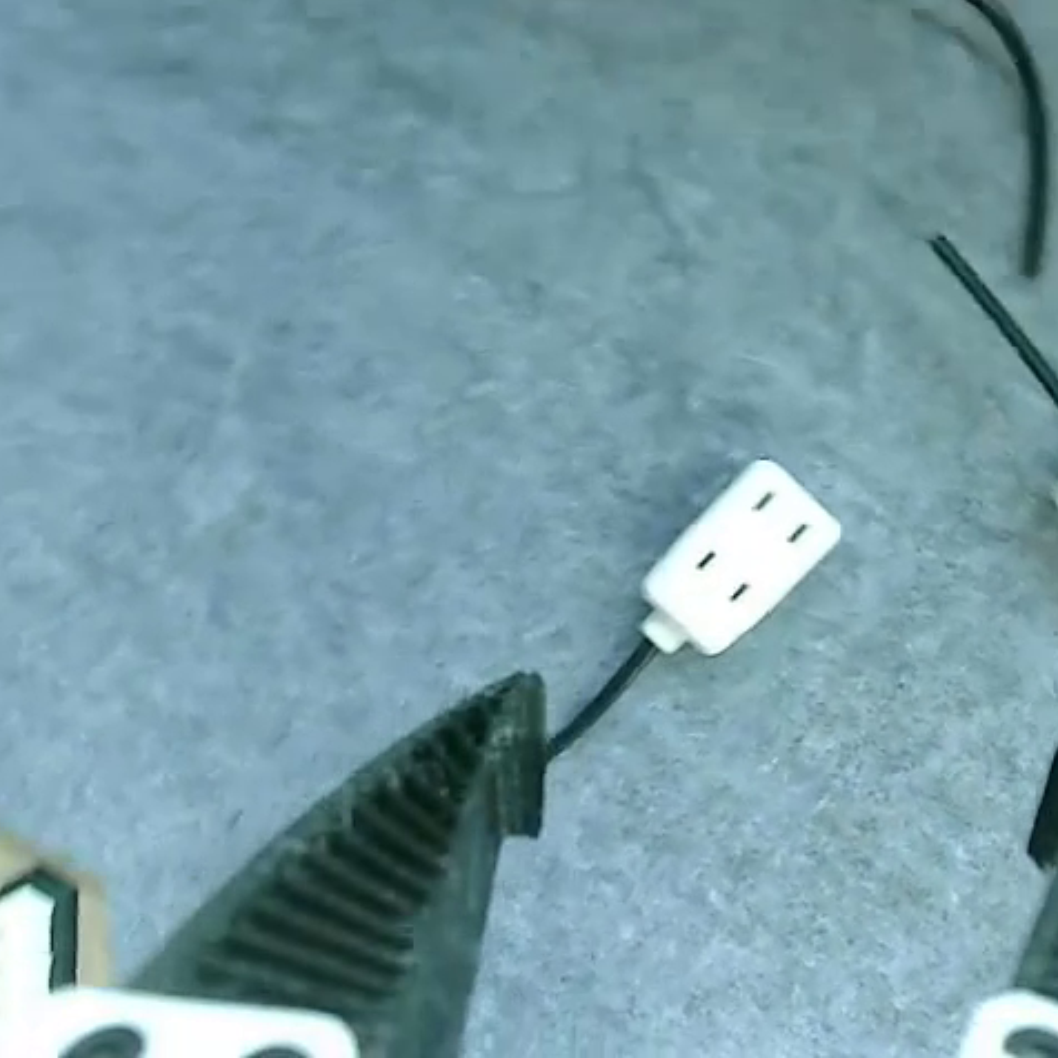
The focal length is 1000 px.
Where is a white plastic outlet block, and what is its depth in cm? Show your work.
Pixel: (732, 567)
Edges: (654, 643), (805, 492)
Span in pixels = sqrt((805 - 654)^2 + (643 - 492)^2) = 214 px
Real span: about 5.7 cm
Distance from the camera = focal length * real span / span in pixels = 1000 * 5.7 / 214 = 26.6 cm
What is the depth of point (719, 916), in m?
0.286
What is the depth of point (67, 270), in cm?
27.0
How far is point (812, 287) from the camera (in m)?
0.275
